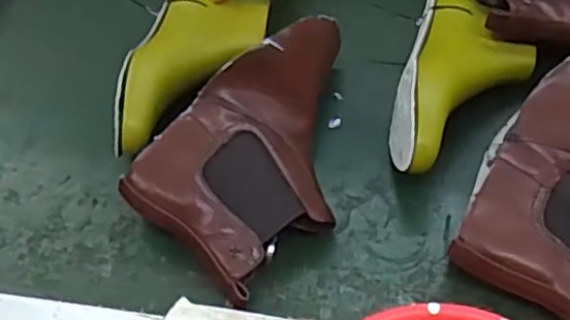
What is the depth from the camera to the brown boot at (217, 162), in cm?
59.0
